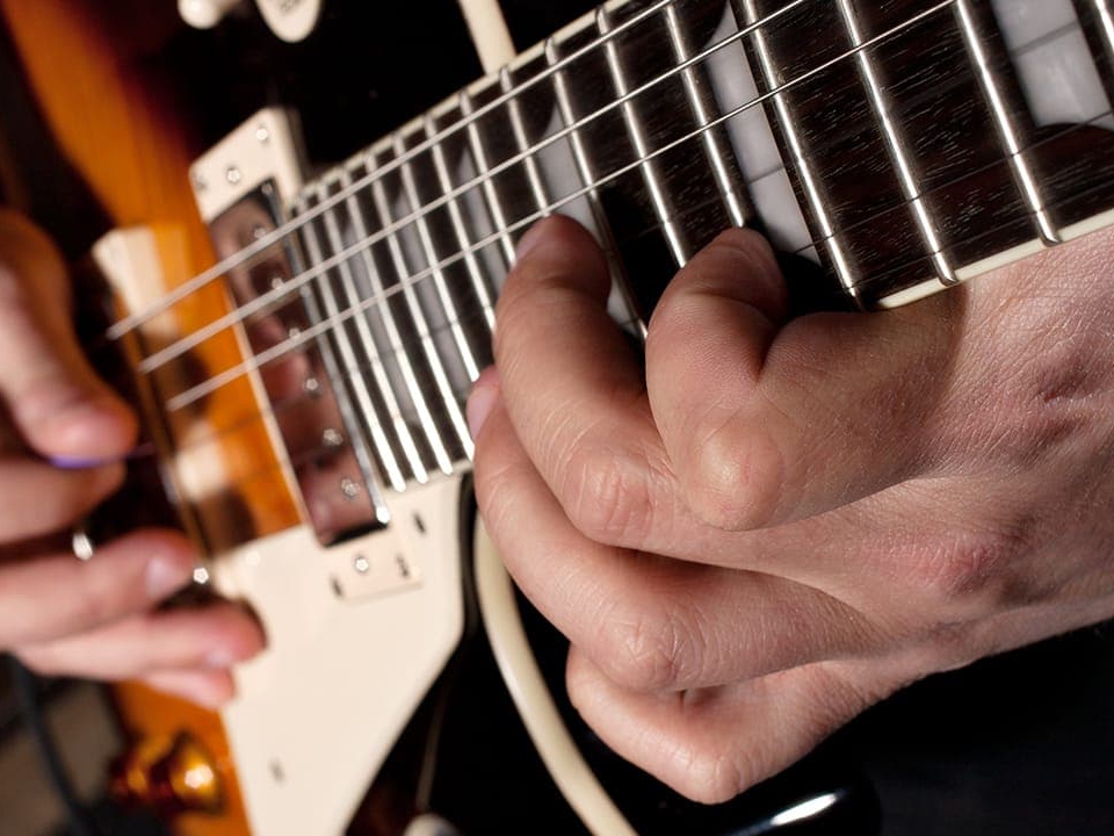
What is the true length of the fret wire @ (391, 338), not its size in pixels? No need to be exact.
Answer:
0.05 metres.
